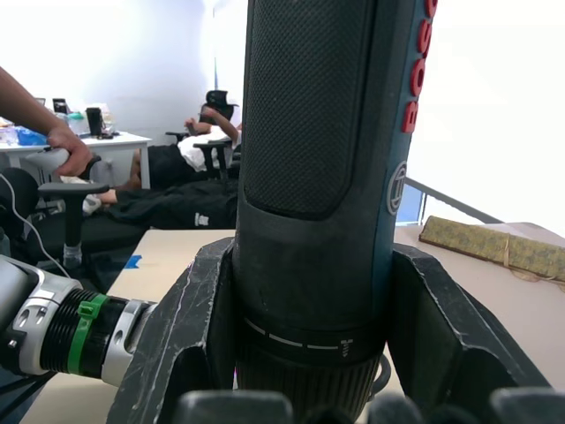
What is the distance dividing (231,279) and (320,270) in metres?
0.02

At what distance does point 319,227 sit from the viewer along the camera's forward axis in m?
0.06

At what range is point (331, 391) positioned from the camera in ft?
0.25

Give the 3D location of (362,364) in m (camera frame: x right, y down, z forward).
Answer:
(0.018, 0.034, 0.077)

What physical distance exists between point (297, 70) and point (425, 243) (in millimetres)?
652

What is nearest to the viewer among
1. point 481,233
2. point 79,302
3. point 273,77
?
point 273,77

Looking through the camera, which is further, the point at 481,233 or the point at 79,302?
the point at 481,233

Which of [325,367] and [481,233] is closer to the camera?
[325,367]

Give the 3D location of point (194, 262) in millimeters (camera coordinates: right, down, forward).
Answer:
(-19, 11, 74)

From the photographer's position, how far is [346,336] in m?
0.07

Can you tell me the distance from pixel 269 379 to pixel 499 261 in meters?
0.61

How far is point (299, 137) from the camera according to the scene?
61mm

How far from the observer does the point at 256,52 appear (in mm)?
62

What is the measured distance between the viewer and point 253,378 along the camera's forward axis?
7.9 cm

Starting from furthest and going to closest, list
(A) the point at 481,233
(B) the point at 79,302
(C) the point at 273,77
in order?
(A) the point at 481,233 > (B) the point at 79,302 > (C) the point at 273,77

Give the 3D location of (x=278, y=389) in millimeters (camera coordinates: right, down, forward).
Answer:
(-1, 40, 77)

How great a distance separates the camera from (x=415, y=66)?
0.06 metres

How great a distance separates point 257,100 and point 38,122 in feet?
2.48

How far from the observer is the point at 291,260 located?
6.7 centimetres

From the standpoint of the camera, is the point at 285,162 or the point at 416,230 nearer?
the point at 285,162

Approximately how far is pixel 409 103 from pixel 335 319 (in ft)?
0.14

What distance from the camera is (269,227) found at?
0.07 metres

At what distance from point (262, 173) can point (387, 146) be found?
23 mm
